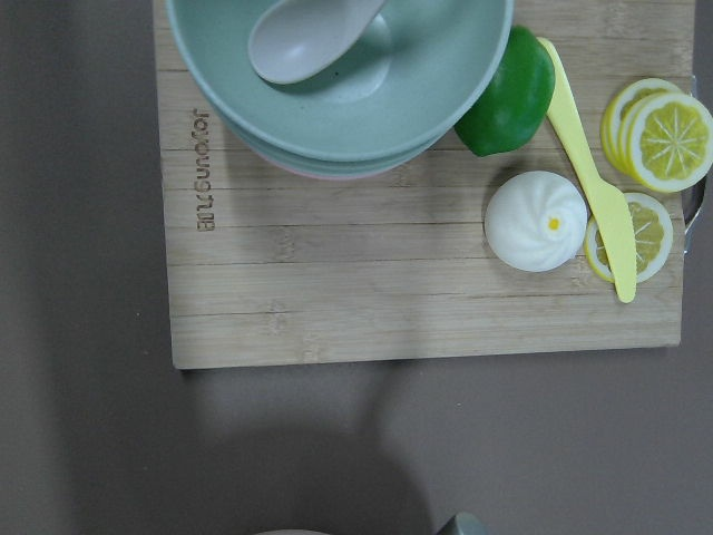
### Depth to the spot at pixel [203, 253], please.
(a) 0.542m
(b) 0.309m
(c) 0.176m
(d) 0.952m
b

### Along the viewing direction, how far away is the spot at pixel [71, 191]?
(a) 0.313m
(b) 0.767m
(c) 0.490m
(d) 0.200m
a

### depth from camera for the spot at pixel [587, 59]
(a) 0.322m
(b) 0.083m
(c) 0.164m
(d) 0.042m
a

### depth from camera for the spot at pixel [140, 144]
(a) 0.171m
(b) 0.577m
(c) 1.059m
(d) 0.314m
d

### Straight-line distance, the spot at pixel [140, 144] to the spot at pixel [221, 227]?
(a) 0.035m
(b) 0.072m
b

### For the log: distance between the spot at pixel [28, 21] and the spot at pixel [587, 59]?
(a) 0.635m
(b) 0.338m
b

